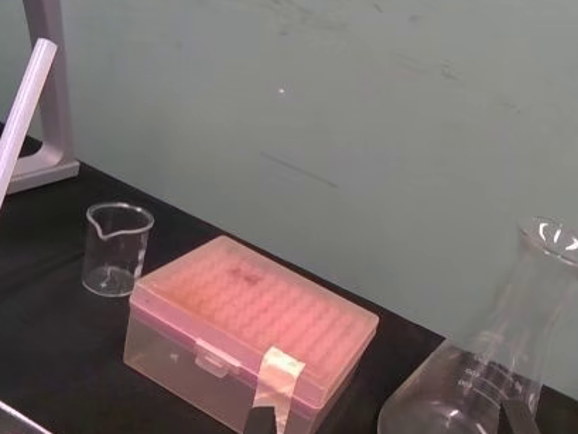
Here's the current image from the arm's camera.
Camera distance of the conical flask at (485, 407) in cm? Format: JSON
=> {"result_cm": 25.9}
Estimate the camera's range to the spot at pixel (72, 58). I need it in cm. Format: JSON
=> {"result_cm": 82.8}
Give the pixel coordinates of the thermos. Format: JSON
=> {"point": null}
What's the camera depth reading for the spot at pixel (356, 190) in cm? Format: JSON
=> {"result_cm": 70.2}
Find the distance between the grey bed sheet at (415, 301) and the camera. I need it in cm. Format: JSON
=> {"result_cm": null}
